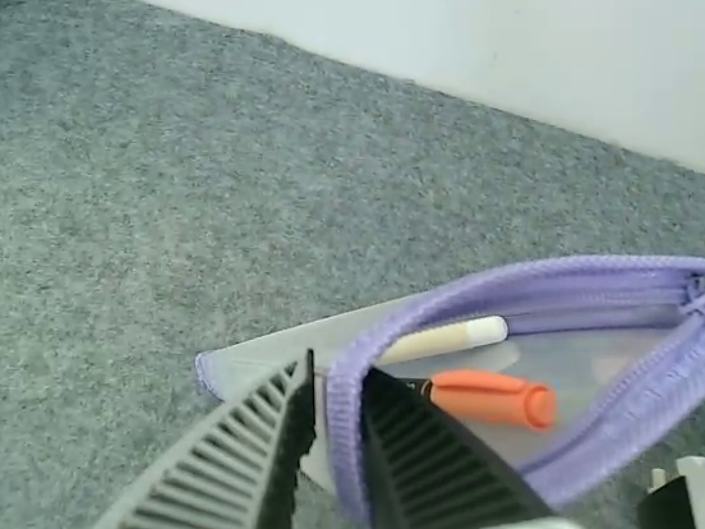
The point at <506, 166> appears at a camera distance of 16 inches.
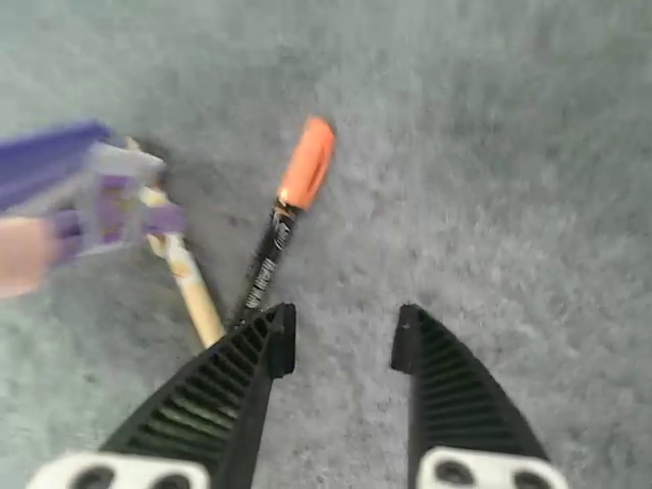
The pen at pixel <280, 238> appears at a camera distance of 9 inches.
